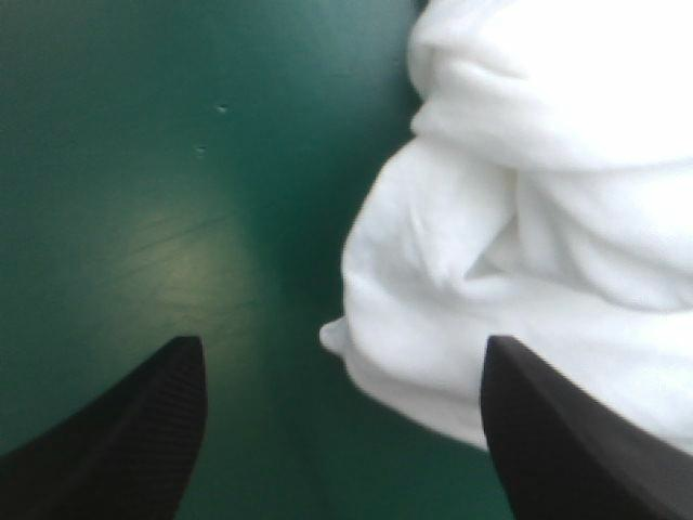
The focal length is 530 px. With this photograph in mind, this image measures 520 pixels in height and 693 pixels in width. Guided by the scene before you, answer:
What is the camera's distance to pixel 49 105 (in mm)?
156

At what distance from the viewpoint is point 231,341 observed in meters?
0.167

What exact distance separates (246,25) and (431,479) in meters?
0.149

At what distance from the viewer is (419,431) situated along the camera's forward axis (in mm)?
171

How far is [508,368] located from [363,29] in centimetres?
9.7

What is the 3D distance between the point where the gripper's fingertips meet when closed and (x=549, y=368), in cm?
4.2

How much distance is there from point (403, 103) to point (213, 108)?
0.054 meters

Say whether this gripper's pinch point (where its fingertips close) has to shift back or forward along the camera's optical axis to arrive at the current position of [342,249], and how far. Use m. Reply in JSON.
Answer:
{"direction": "forward", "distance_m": 0.040}

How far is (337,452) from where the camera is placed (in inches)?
6.77

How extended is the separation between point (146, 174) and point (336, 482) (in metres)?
0.114

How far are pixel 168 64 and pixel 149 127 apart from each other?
0.018 meters

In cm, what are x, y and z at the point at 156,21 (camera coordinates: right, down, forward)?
(-5.2, -5.9, 15.0)

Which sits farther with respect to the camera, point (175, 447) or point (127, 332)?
point (127, 332)

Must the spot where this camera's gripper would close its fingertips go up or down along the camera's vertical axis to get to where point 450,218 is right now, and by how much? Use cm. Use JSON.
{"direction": "up", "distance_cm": 3.5}

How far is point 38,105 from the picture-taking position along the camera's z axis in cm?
15.6

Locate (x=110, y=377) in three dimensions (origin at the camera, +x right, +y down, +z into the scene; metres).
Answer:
(-0.074, 0.046, 0.172)

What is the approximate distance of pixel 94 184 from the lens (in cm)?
15.9

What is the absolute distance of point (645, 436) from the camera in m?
0.079

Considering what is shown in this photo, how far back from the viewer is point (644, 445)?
7.5 centimetres

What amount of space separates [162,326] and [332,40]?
0.100m

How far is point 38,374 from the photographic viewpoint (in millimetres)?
170

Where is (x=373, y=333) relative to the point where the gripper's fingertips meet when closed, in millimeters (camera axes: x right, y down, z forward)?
(7, -5, 24)

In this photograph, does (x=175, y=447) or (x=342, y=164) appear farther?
(x=342, y=164)

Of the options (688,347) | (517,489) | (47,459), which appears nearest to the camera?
(47,459)

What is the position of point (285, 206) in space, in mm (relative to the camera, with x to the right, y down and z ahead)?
(-17, -8, 159)

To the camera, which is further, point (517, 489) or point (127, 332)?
point (127, 332)

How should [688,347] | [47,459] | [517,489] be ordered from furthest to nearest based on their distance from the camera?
[688,347] → [517,489] → [47,459]
